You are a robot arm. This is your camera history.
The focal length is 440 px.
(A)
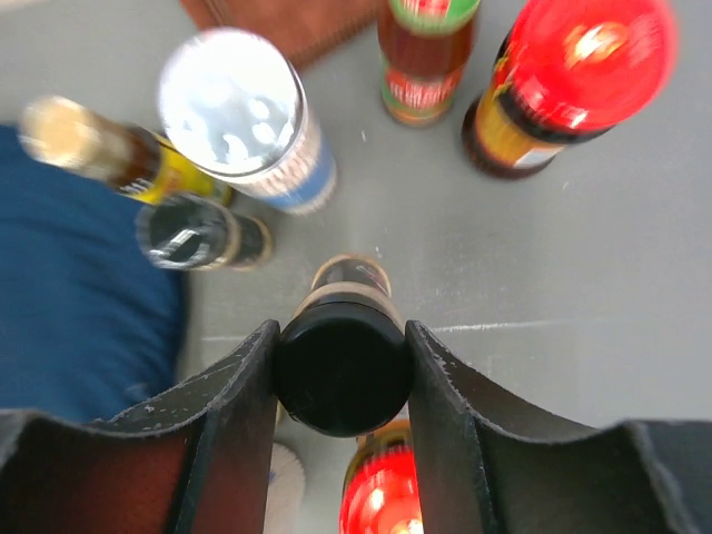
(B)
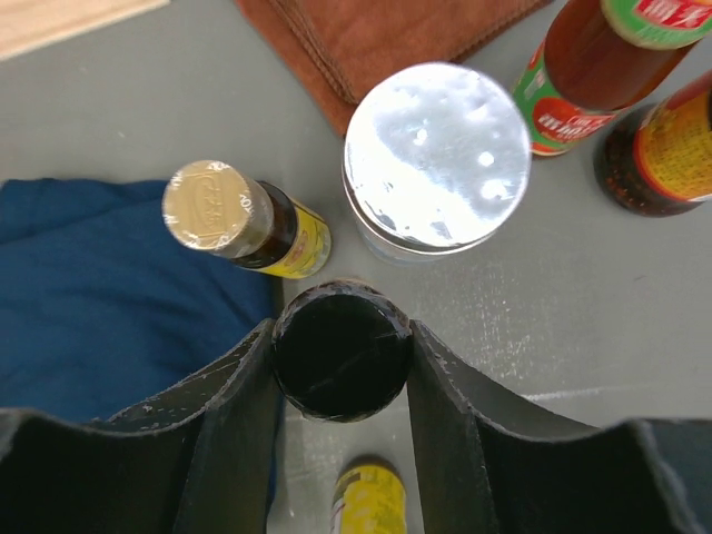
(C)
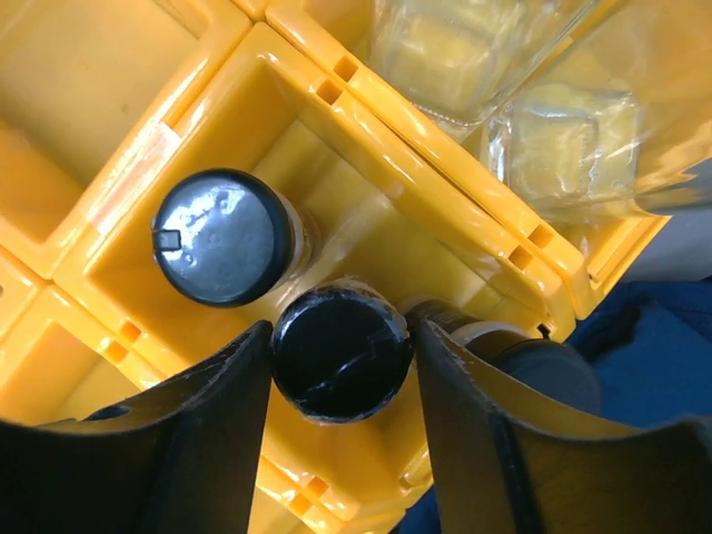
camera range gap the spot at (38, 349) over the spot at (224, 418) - 0.071 m
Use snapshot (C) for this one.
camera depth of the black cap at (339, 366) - 0.123 m
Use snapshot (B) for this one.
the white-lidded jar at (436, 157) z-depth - 0.130 m
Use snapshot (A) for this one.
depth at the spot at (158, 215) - 0.223 m
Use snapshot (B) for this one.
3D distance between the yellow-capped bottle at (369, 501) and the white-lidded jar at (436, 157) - 0.177 m
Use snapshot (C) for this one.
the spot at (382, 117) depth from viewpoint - 0.149 m
